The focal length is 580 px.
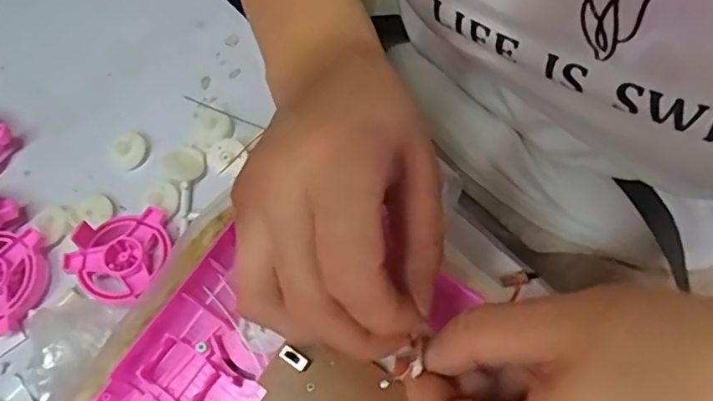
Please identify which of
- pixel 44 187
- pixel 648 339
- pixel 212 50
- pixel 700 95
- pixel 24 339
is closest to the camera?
pixel 648 339

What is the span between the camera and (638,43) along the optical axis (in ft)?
0.665

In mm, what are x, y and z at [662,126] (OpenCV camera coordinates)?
(120, -29, 231)

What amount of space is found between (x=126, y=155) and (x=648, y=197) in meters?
0.296

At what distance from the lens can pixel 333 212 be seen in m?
0.188

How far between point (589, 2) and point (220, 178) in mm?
210

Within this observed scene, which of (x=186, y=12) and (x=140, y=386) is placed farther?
(x=186, y=12)

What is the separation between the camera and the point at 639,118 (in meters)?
0.234

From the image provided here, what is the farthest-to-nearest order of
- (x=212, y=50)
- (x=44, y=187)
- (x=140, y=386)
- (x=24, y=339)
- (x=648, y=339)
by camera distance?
(x=212, y=50), (x=44, y=187), (x=24, y=339), (x=140, y=386), (x=648, y=339)

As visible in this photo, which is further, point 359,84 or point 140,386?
point 140,386

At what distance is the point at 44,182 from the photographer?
33.5 cm

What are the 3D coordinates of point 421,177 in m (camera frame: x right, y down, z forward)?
(0.025, -0.009, 0.221)

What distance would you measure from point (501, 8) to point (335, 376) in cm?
16.7

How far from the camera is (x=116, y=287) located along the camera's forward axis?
316 millimetres

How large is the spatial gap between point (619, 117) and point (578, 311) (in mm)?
94

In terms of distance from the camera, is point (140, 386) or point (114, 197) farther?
point (114, 197)

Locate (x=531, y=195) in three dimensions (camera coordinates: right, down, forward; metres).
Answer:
(0.107, -0.003, 0.358)

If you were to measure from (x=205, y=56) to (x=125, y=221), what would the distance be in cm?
12.1

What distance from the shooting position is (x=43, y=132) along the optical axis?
35.2 centimetres

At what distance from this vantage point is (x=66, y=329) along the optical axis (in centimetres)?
29.2

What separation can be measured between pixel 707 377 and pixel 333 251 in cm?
11.3

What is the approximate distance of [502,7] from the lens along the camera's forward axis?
23.3 centimetres

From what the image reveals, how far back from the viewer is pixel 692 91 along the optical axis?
8.39 inches
